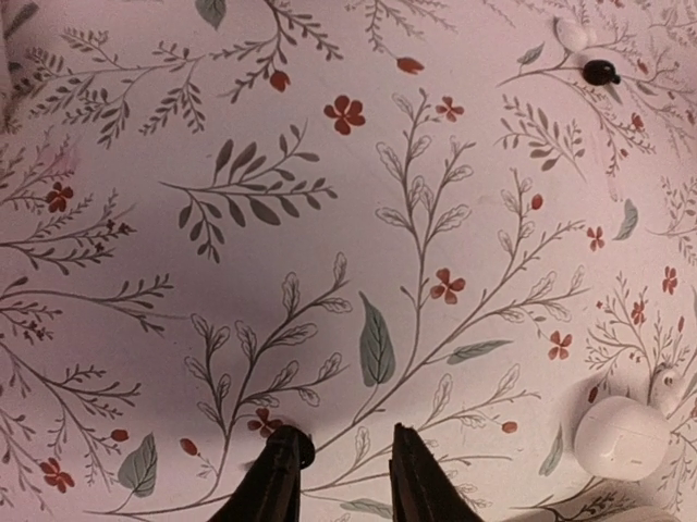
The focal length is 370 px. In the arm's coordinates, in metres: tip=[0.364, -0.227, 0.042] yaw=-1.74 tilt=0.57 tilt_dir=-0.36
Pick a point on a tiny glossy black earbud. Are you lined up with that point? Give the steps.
Tiny glossy black earbud: pixel (599, 71)
Spot straight below the gripper: (334, 405)
Error right in the picture ≈ 0.140 m
Error up in the picture ≈ 0.155 m
Picture right, in the arm's axes = (cos(yaw), sin(yaw)) = (cos(-1.74), sin(-1.74)) = (-0.168, -0.986)
Picture up, in the arm's axes = (-sin(yaw), cos(yaw)) = (0.986, -0.168)
Move = error right × picture right + error up × picture up = 0.140 × (-0.168, -0.986) + 0.155 × (0.986, -0.168) = (0.129, -0.164) m
New position = tip + move = (0.364, -0.227) + (0.129, -0.164) = (0.493, -0.391) m
Distance to move = √(0.129² + (-0.164)²) = 0.209 m
Lined up (within 0.02 m)? 0.209 ≥ 0.02, so no
